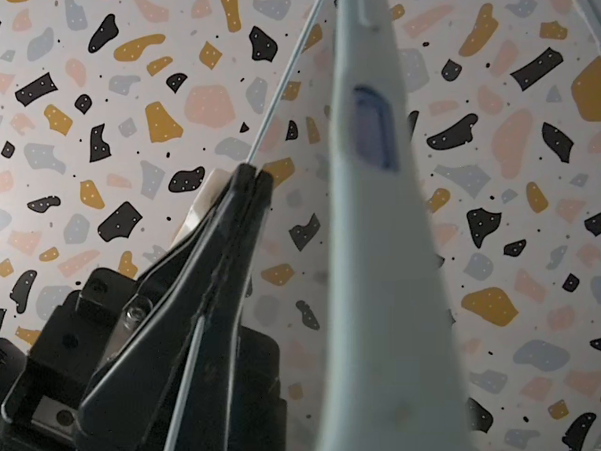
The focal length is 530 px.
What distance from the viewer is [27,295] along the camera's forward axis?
62.2 centimetres

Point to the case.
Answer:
(377, 401)

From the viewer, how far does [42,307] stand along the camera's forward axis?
626 millimetres

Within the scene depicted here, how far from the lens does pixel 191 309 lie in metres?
0.136

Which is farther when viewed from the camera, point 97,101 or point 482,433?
point 482,433

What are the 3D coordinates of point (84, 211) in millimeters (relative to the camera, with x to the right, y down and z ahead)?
(-278, -19, 646)

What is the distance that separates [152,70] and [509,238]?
478 mm

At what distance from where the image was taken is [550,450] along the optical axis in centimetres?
72.5

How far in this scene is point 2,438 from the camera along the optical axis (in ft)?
0.491

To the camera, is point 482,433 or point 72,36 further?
point 482,433

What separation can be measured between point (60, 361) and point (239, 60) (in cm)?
57.8

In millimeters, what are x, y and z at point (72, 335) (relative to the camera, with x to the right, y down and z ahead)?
(-81, 37, 174)

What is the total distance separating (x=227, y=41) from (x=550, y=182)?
0.418m

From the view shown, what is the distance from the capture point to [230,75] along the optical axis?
0.690 metres

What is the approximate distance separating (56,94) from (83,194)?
0.411 feet

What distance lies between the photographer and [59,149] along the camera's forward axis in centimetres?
64.5

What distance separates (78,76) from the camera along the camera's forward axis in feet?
2.155
